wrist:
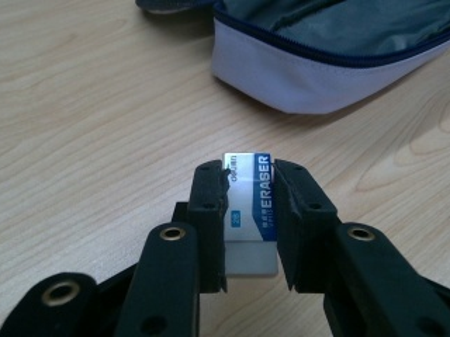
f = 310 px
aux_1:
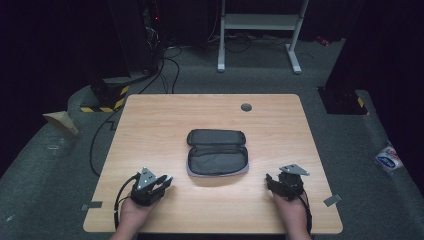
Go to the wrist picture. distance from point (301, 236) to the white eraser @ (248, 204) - 2.6 cm
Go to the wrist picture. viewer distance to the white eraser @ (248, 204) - 9.8 cm
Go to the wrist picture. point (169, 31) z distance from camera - 24.3 cm
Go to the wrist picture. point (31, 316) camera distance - 5.1 cm
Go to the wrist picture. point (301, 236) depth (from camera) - 7.6 cm
